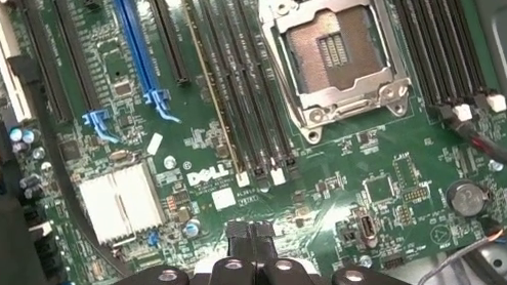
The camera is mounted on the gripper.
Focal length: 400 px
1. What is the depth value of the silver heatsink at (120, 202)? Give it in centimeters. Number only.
25.7
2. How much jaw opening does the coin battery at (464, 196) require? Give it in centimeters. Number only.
2.4
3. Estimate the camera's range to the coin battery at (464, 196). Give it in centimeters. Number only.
24.9
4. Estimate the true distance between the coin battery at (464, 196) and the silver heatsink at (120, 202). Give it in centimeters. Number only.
21.6
